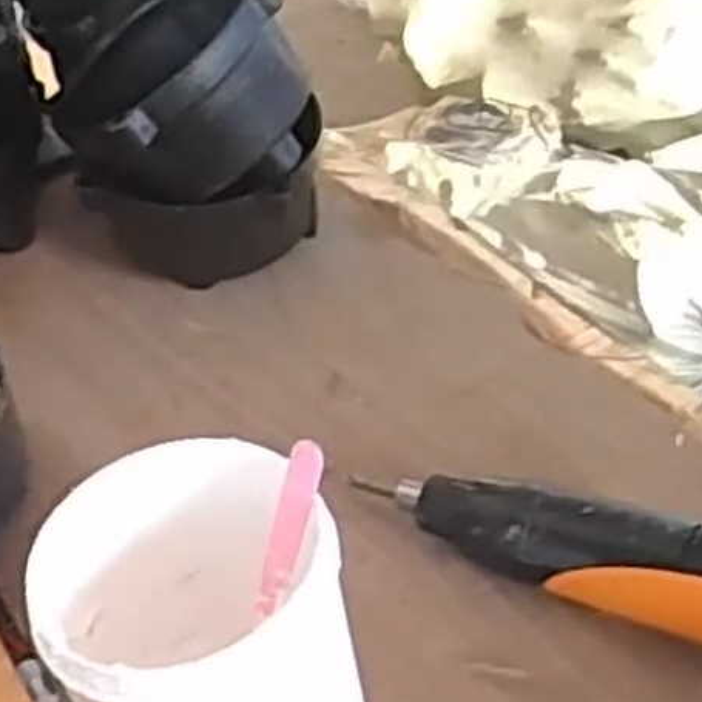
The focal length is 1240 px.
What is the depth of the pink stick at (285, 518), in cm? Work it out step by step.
Edges: (313, 441), (265, 617)
Actual span ≈ 6.0 cm
Span in pixels = sqrt((313 - 265)^2 + (617 - 441)^2) = 182 px
Depth = focal length * actual span / span in pixels = 1240 * 6.0 / 182 = 40.9 cm
